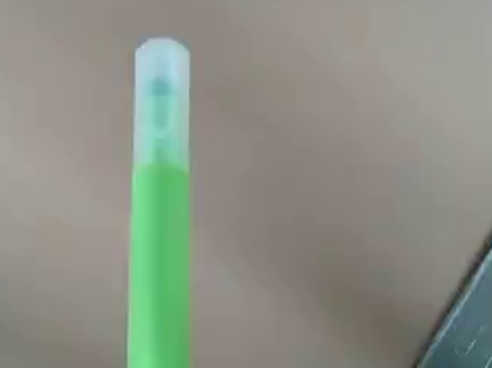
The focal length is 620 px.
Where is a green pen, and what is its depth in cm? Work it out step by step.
Pixel: (159, 231)
Edge pixels: (129, 303), (190, 304)
Size in pixels = √((190 - 129)² + (304 - 303)²) = 61 px
Actual size ≈ 1.4 cm
Distance = focal length × actual size / size in pixels = 620 × 1.4 / 61 = 14.2 cm
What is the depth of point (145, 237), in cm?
14.8
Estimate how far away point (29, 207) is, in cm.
44.0
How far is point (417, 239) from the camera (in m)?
0.421
